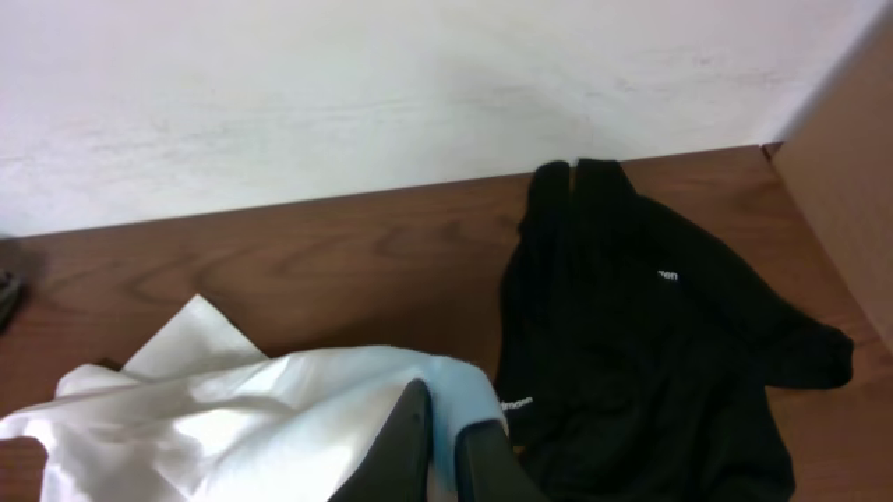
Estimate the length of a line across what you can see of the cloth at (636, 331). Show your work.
True size ≈ 34.1 cm
Opposite edges: (504, 331), (839, 331)
Size in pixels = 839 − 504 = 335 px
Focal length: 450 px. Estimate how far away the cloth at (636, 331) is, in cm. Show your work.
Distance = focal length × true size / size in pixels = 450 × 34.1 / 335 = 45.8 cm
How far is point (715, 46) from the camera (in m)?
0.492
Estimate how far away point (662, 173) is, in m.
0.630
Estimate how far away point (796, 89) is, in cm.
56.2
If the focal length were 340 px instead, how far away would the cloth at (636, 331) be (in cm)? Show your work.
Distance = focal length × true size / size in pixels = 340 × 34.1 / 335 = 34.6 cm
